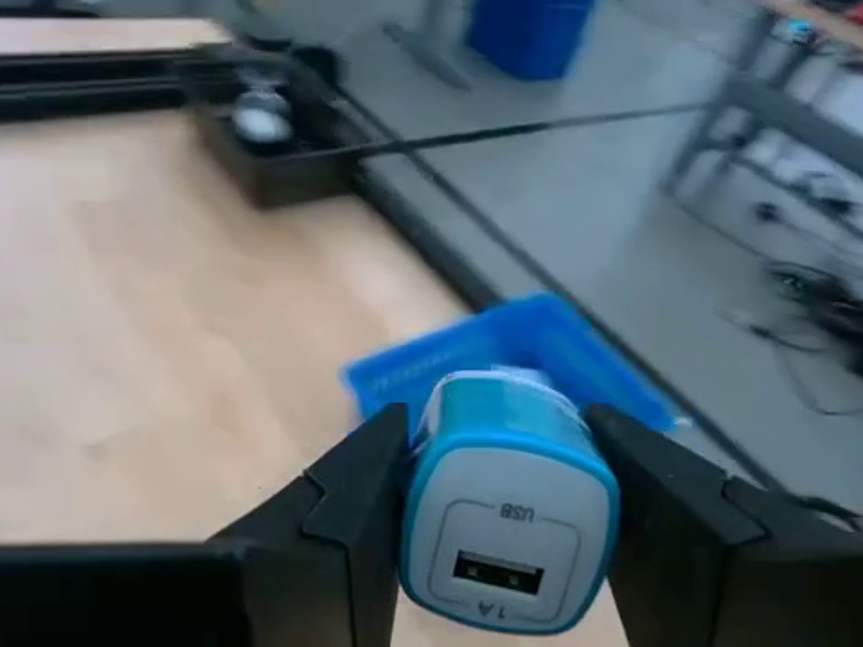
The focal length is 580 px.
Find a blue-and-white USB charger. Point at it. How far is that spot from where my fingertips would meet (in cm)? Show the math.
Where the fingertips would meet: pixel (492, 424), depth ~ 10.9 cm
Blue-and-white USB charger: pixel (515, 496), depth ~ 7.7 cm
Ahead = object depth - fingertip depth = 7.7 - 10.9 = -3.2 cm
Right of the fingertips ~ 0.0 cm
Down from the fingertips ~ 0.4 cm
Total distance = sqrt(ahead**2 + right**2 + down**2) = sqrt((-3.2)**2 + 0.0**2 + 0.4**2) = 3.2 cm
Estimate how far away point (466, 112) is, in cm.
264.4
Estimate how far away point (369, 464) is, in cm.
7.7
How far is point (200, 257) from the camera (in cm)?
39.2
